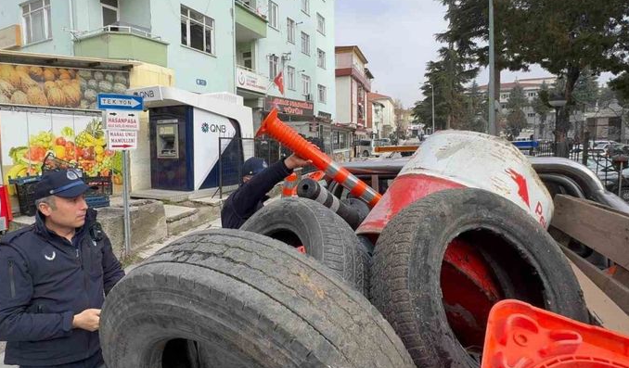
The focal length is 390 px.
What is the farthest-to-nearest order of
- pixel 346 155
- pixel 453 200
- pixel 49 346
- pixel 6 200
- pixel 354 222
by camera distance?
pixel 346 155 > pixel 6 200 > pixel 354 222 > pixel 49 346 > pixel 453 200

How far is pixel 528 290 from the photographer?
1.70 metres

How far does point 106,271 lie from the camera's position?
2303mm

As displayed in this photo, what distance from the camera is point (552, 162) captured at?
3243 millimetres

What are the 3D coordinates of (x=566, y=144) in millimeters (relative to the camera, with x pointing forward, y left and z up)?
(14783, -8924, 1455)

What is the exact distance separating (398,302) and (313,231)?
0.62m

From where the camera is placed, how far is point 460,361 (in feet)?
4.25

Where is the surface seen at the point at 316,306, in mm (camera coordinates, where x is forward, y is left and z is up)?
(1018, -2, -311)

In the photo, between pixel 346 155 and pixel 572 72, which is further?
pixel 346 155

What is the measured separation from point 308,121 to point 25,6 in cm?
1561

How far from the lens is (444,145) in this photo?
2.34 m

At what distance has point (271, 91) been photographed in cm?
2325

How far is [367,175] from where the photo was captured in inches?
142

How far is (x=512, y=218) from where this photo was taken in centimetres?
162

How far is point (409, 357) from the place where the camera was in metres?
1.11

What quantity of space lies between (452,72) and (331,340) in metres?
41.8

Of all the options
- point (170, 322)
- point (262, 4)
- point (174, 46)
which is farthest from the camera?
point (262, 4)

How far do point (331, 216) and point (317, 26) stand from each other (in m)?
31.8

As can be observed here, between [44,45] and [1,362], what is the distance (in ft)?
43.8

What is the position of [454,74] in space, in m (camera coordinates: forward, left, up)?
(39.74, -13.69, 10.90)

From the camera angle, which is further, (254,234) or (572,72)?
(572,72)

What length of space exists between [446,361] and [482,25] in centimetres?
2526
